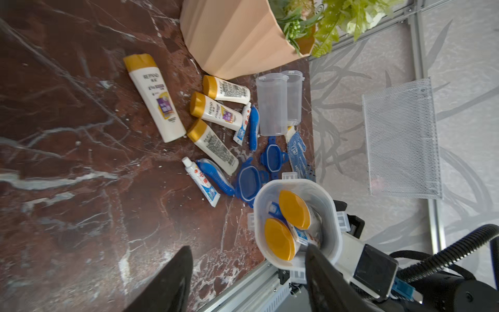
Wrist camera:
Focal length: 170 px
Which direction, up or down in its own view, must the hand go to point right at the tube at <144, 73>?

up

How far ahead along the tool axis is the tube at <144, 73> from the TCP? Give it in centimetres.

approximately 20.6 centimeters

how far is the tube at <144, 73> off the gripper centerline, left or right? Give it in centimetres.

14.5 centimeters to the left

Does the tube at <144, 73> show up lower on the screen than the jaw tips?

no

